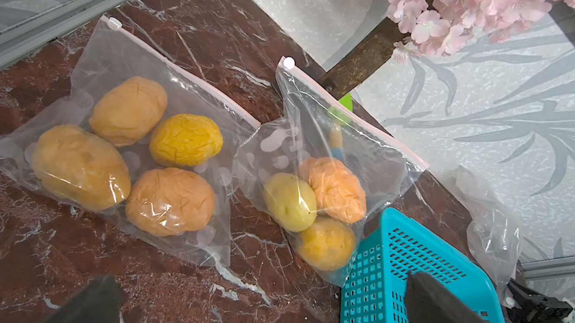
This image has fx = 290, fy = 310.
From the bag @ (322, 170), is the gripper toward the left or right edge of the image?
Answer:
left
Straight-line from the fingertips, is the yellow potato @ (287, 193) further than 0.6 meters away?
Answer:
nope
